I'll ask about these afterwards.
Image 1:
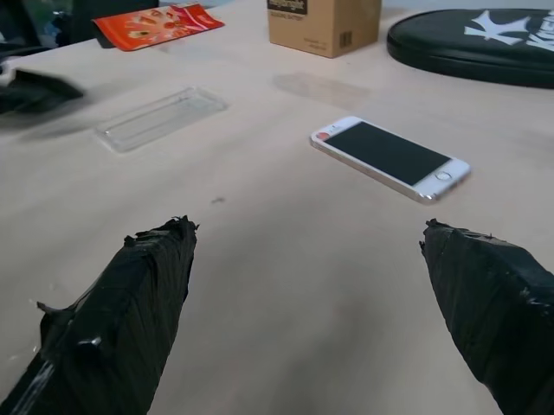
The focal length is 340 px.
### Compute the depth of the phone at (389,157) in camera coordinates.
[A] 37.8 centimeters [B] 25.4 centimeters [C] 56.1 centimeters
B

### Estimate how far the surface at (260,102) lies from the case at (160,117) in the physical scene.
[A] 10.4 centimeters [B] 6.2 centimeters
A

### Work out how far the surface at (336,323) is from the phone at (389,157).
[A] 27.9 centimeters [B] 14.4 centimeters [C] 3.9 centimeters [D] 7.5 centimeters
B

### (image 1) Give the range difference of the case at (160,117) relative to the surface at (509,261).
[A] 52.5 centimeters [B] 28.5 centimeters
B

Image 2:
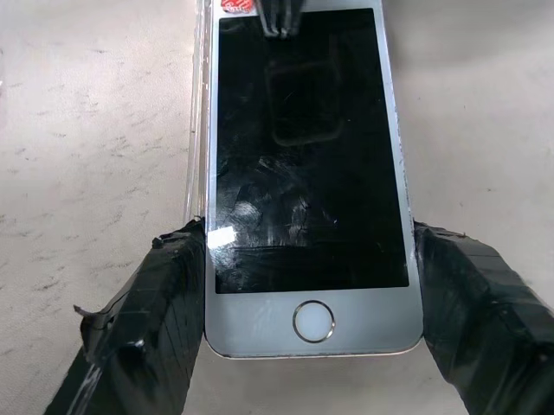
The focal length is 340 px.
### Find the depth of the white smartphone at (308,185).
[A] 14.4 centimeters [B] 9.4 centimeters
B

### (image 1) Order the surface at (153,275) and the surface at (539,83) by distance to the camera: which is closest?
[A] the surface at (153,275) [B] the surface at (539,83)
A

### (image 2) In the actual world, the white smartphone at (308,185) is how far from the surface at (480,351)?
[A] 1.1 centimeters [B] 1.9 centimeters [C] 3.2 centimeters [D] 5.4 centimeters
D

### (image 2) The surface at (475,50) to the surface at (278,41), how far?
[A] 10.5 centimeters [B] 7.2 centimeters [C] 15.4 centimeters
B

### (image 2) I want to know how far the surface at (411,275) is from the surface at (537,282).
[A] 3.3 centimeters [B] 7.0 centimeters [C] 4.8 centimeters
C

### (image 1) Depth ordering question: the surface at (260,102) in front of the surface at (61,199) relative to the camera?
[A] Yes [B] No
B

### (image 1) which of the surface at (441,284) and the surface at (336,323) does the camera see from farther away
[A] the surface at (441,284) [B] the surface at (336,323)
B

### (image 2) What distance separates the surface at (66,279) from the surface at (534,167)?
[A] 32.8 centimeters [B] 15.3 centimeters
B

